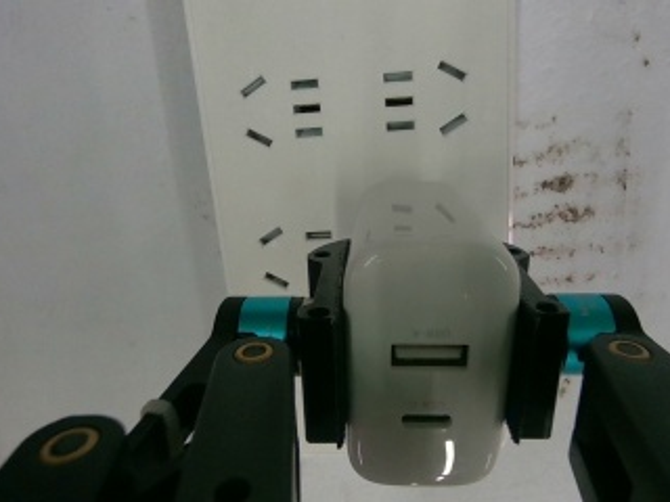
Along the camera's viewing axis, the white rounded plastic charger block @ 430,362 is 0.08 m out.
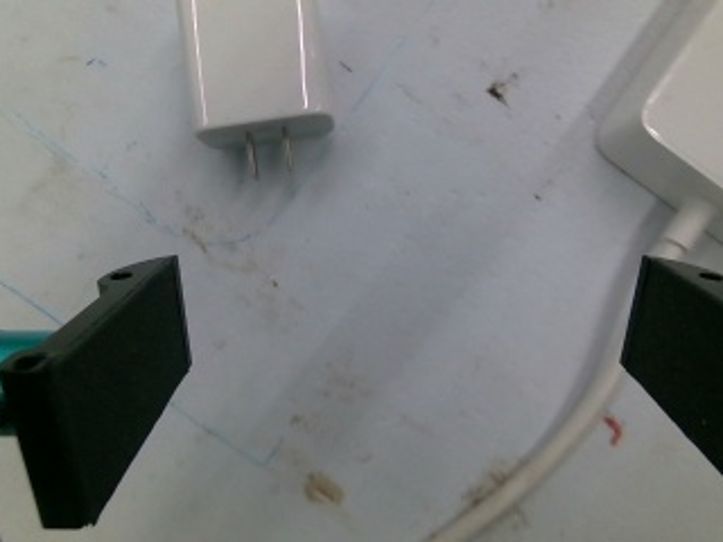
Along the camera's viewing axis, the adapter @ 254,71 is 0.16 m out.
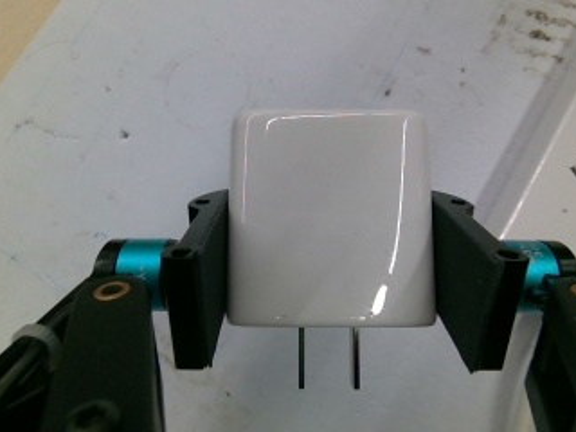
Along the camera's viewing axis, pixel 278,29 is 0.22 m out.
